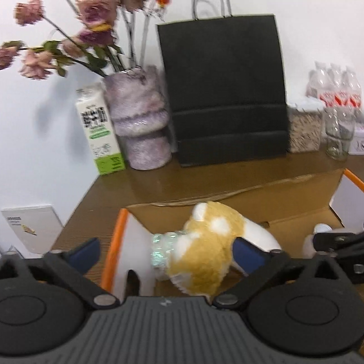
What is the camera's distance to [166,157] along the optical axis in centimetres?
51.5

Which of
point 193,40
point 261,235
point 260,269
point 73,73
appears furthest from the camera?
point 73,73

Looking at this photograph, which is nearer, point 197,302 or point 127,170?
point 197,302

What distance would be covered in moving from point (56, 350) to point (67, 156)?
70.5cm

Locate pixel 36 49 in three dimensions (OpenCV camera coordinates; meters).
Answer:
(-0.273, -0.262, 0.269)

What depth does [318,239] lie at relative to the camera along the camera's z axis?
149 millimetres

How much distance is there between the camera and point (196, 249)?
0.173m

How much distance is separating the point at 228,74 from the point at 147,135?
0.740ft

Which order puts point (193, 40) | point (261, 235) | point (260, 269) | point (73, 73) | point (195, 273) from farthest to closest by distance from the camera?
1. point (73, 73)
2. point (193, 40)
3. point (261, 235)
4. point (195, 273)
5. point (260, 269)

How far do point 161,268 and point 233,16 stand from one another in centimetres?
46.4

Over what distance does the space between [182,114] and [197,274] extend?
35.1cm

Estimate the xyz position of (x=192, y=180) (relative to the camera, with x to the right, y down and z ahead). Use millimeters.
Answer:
(21, -3, 438)

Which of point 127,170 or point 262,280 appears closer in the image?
point 262,280

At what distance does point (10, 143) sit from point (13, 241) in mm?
723

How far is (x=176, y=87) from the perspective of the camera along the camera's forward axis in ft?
1.336

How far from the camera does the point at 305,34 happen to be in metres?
0.386

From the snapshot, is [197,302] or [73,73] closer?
[197,302]

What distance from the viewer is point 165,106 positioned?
1.514 feet

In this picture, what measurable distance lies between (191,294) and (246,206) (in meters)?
0.146

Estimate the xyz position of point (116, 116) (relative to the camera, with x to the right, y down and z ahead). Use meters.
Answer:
(-0.146, -0.148, 0.437)

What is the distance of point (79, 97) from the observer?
44.0cm

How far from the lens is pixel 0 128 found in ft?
1.881

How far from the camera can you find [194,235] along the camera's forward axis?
0.188 meters
